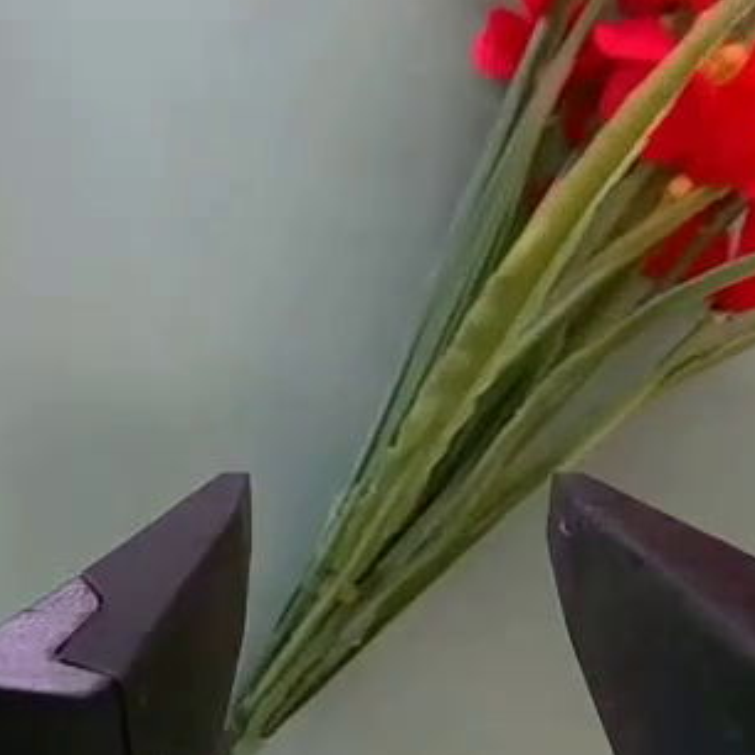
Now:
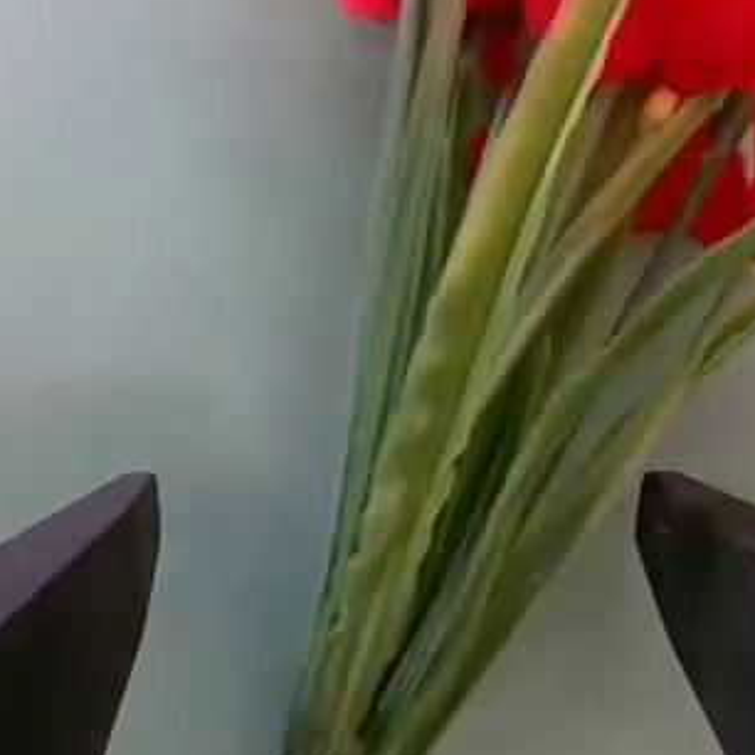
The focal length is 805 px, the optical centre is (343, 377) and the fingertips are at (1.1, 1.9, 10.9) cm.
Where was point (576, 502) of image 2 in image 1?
[548, 455]
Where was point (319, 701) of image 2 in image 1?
[336, 550]
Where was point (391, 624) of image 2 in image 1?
[404, 504]
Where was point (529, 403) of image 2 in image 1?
[535, 372]
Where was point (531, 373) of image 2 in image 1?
[546, 352]
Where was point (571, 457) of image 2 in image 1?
[557, 420]
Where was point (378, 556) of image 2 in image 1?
[407, 451]
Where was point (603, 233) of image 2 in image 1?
[621, 262]
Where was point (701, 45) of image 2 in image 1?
[716, 152]
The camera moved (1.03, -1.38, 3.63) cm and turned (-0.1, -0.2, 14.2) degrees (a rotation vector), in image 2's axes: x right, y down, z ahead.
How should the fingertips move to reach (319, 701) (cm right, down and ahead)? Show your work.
Same point in image 1: (336, 550)
Lens distortion: small
With the camera's turn undone = (336, 550) rotated by (0.1, 0.2, -14.2) degrees = (381, 545)
Shift in y = 545 − 701 = -156 px
Pixels from centre = 545 − 377 = 168 px
Depth = (focal length × move down − pixels from centre × move ahead) / shift = (805 × (-1.38) − 168 × 3.63) / (-156) = (-1110.9 − 609.84) / (-156) = -1720.74 / (-156) = 11.0 cm
Right of the camera = (x − centre x) × depth / focal length = (319 − 343) × 11.0 / 805 = -0.3 cm
Down from the camera = (y − centre y) × depth / focal length = (701 − 377) × 11.0 / 805 = 4.4 cm
From the fingertips = (right, down, depth) − fingertips = (-0.3, 4.4, 11.0) − (1.1, 1.9, 10.9) = (-1.4, 2.5, 0.1) cm
Would closing now pinch that exact spot? no
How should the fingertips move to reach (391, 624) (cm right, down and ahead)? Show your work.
Same point in image 1: (404, 504)
Lens distortion: small
With the camera's turn undone = (404, 504) rotated by (0.1, 0.2, -14.2) degrees = (436, 483)
Shift in y = 483 − 624 = -141 px
Pixels from centre = 483 − 377 = 106 px
Depth = (focal length × move down − pixels from centre × move ahead) / shift = (805 × (-1.38) − 106 × 3.63) / (-141) = (-1110.9 − 384.78) / (-141) = -1495.68 / (-141) = 10.6 cm
Right of the camera = (x − centre x) × depth / focal length = (391 − 343) × 10.6 / 805 = 0.6 cm
Down from the camera = (y − centre y) × depth / focal length = (624 − 377) × 10.6 / 805 = 3.3 cm
From the fingertips = (right, down, depth) − fingertips = (0.6, 3.3, 10.6) − (1.1, 1.9, 10.9) = (-0.5, 1.4, -0.3) cm
Would closing now pinch that exact spot? maybe
